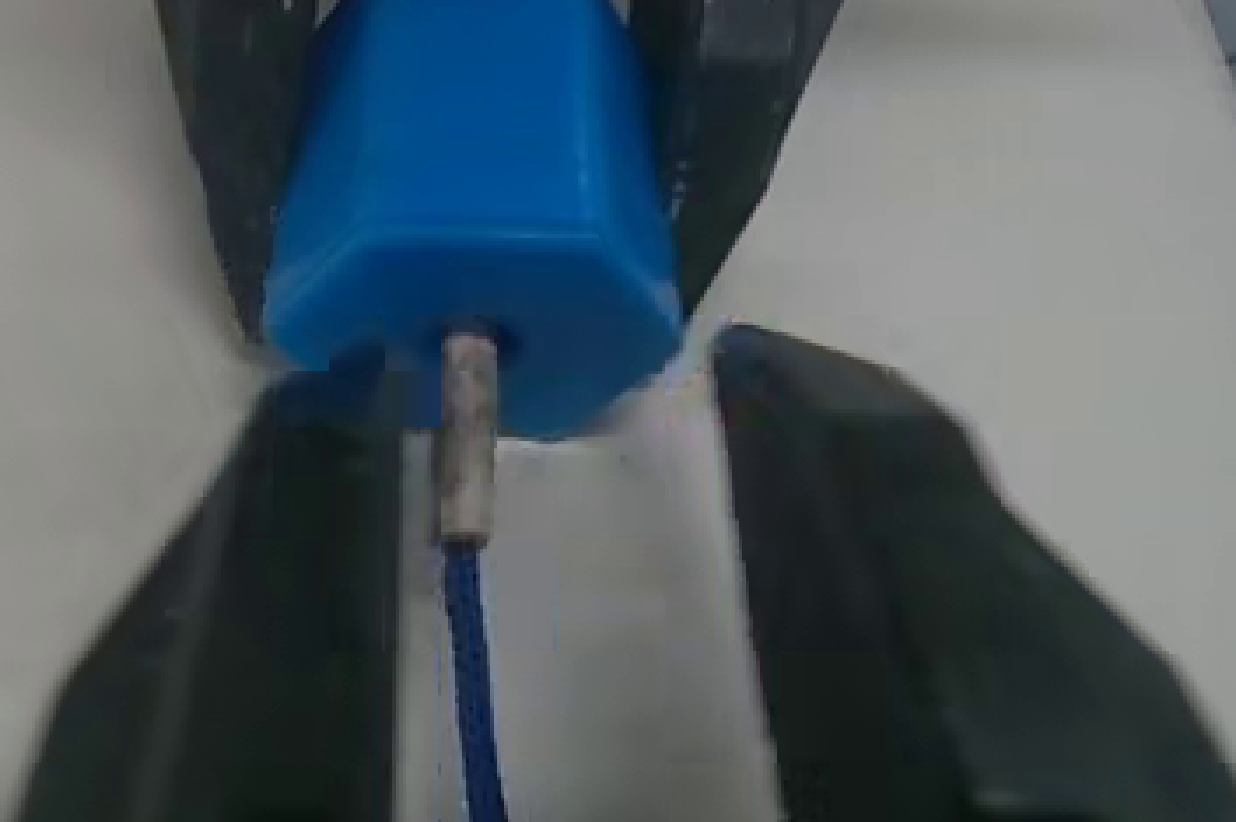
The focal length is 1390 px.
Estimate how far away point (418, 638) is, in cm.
10.9
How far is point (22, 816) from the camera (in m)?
0.065
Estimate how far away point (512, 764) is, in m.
0.106
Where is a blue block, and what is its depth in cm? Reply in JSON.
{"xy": [477, 187], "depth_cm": 10.0}
